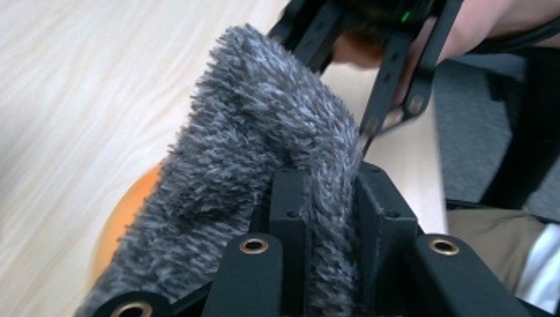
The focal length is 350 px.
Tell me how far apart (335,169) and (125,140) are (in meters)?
0.26

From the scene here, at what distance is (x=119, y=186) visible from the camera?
274 millimetres

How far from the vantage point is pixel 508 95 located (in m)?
1.32

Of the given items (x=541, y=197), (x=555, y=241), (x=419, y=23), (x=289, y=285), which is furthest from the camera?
(x=541, y=197)

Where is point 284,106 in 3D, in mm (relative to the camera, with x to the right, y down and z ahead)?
(1, -13, 92)

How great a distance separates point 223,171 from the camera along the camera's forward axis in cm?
9.7

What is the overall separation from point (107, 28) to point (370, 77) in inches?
11.57

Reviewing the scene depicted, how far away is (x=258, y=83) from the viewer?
0.304ft

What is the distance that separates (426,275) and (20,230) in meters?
0.28

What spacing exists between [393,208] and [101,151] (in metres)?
0.28

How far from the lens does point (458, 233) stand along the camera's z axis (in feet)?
1.14

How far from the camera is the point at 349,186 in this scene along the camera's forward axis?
9.1 cm

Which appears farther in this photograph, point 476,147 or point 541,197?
point 476,147

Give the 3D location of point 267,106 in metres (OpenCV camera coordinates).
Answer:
(-0.003, -0.014, 0.093)

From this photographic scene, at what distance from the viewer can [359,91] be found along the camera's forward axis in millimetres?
346

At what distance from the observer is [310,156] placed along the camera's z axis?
9.4cm

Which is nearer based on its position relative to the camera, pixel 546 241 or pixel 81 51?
pixel 546 241
